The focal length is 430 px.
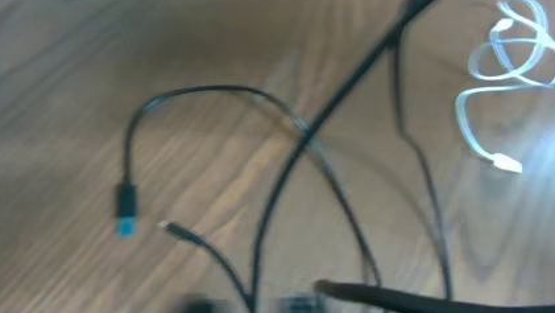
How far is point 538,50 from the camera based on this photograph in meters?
0.572

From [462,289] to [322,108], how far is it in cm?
20.8

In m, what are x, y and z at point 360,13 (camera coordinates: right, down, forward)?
(0.096, -0.166, 0.511)

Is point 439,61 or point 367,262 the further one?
point 439,61

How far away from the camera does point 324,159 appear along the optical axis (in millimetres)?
406

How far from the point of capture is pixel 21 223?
304mm

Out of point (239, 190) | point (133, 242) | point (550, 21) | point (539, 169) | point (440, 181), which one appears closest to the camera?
point (133, 242)

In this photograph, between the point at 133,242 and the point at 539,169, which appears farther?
the point at 539,169

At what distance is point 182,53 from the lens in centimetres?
41.4

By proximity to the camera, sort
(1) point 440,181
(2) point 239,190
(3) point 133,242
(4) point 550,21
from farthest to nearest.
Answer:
(4) point 550,21, (1) point 440,181, (2) point 239,190, (3) point 133,242

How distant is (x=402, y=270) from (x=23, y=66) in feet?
1.231

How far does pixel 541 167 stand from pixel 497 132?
2.31 inches

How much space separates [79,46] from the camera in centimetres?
38.5

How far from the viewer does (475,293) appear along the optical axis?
387mm

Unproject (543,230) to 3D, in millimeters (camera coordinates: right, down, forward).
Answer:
(267, 74, 443)

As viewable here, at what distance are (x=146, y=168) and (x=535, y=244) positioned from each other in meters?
0.378

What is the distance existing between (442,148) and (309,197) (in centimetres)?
16.4

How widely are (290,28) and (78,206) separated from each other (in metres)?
0.285

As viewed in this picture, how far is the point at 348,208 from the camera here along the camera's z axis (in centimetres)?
39.0

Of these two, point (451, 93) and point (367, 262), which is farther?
point (451, 93)

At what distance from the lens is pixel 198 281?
12.71 inches

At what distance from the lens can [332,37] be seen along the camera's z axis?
480 millimetres

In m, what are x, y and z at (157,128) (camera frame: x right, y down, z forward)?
(-0.105, -0.024, 0.370)
